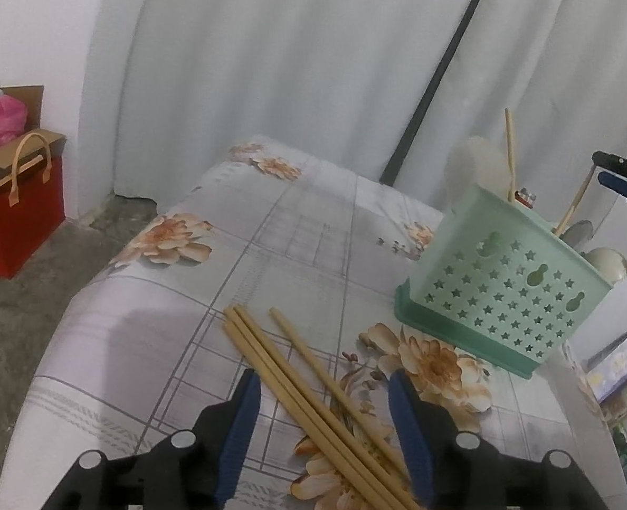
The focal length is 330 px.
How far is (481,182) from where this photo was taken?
21.9 centimetres

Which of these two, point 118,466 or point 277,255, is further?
point 277,255

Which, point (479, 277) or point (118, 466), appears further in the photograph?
point (479, 277)

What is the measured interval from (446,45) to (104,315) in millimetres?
1056

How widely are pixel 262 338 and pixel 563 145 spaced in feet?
4.712

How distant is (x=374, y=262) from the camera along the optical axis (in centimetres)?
35.4

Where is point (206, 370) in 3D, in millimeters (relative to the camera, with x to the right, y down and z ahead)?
(-64, 67, 176)

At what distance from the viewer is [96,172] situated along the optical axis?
91.8 centimetres

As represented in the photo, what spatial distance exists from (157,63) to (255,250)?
93.4 cm

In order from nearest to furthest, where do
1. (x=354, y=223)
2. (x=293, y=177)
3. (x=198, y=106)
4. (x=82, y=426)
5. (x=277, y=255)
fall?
(x=82, y=426), (x=277, y=255), (x=354, y=223), (x=293, y=177), (x=198, y=106)

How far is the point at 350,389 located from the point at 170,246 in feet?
0.597

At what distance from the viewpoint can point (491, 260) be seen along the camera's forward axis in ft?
0.774

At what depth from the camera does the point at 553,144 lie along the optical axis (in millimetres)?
1017

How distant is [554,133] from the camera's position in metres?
0.993

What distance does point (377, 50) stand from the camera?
31.52 inches

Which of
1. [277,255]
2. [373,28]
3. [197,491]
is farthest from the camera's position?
[373,28]

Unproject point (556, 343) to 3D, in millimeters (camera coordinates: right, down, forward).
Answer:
(247, 81, 253)

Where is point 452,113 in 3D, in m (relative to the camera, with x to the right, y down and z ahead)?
(0.407, -0.438, 0.851)

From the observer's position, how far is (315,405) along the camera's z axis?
0.181m

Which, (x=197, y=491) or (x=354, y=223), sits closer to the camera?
(x=197, y=491)

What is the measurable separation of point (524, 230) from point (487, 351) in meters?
0.130

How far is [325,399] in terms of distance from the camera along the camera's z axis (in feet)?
0.621

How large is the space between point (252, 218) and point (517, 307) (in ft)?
0.904
